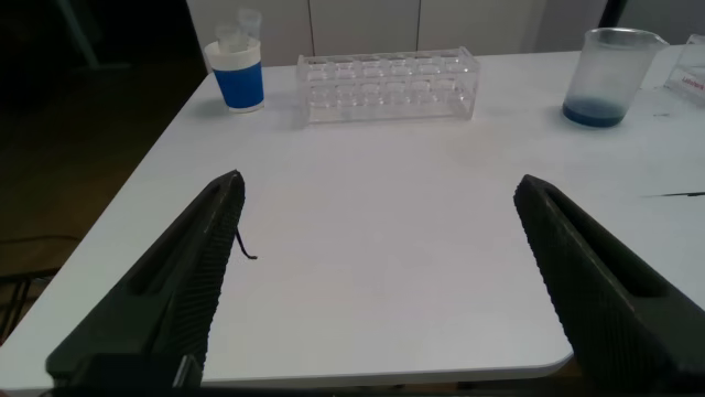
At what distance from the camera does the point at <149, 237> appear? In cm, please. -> Along the camera's viewing axis, the point at <149, 237> is 34.8 centimeters out.
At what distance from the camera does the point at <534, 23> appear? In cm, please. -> Along the camera's viewing axis, the point at <534, 23> is 106.1 centimeters out.
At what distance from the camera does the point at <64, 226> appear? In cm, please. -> Along the camera's viewing axis, the point at <64, 226> is 149.0 centimeters out.
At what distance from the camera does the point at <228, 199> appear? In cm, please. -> Along the camera's viewing axis, the point at <228, 199> is 10.3 centimeters out.
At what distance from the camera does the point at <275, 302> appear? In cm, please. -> Along the camera's viewing axis, the point at <275, 302> is 28.6 centimeters out.
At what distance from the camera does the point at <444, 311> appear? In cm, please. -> Along the camera's viewing axis, the point at <444, 311> is 27.3 centimeters out.
